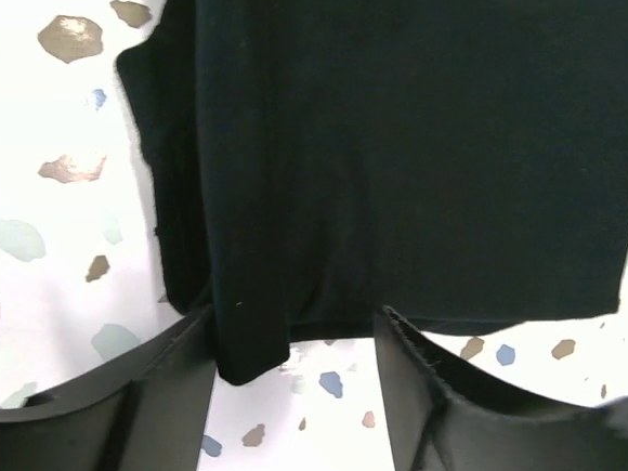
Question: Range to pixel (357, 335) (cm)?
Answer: ~18.3 centimetres

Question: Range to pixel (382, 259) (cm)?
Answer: ~17.3 centimetres

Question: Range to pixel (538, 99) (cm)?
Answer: ~19.5 centimetres

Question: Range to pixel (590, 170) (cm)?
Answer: ~20.8 centimetres

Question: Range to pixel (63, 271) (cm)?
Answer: ~14.3 centimetres

